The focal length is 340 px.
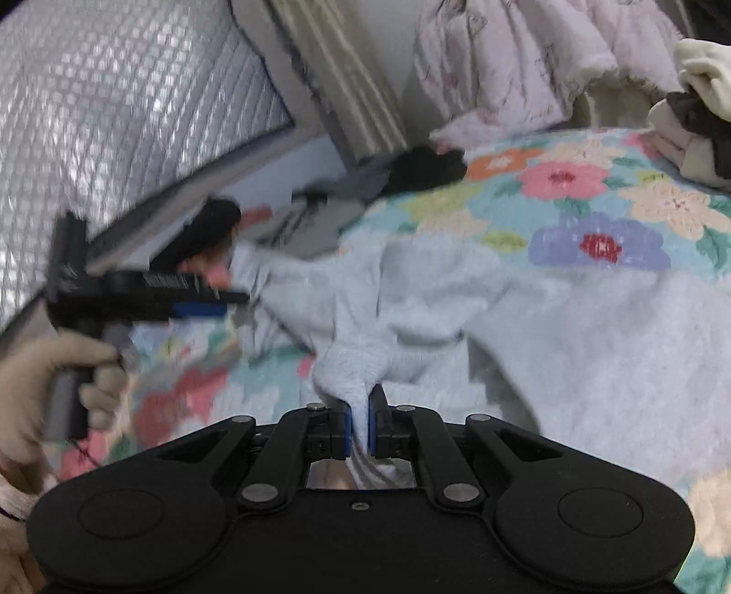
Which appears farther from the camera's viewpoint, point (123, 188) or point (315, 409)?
point (123, 188)

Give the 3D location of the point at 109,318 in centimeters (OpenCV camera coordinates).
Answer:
(-20.0, 0.2, 21.7)

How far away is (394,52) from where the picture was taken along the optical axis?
1.210m

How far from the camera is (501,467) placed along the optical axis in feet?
0.212

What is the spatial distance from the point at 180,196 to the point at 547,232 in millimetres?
1135

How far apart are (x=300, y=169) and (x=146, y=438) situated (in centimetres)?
125.3

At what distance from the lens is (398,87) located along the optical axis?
131.7 centimetres

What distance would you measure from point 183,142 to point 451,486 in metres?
1.294

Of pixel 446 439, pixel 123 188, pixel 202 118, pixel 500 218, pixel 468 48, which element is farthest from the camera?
pixel 202 118

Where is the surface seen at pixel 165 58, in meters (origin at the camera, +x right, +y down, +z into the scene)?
(-0.725, -0.962, 0.825)

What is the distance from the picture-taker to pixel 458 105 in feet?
2.980

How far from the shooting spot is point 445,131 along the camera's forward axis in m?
0.788

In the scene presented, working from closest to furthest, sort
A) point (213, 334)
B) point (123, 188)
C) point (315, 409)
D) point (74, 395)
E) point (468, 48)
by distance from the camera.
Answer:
1. point (315, 409)
2. point (74, 395)
3. point (213, 334)
4. point (468, 48)
5. point (123, 188)

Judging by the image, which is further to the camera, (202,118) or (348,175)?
(202,118)

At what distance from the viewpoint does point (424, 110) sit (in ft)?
4.354

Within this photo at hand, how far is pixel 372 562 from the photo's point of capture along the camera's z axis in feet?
0.135

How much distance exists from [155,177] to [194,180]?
6.26 inches

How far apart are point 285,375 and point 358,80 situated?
1.320 meters

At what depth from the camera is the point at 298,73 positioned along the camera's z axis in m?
1.223

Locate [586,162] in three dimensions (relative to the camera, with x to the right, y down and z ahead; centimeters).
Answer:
(38.0, -25.9, 43.4)

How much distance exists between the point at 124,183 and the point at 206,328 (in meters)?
0.736

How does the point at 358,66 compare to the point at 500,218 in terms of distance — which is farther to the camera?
the point at 358,66

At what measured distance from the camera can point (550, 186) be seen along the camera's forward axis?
416 mm
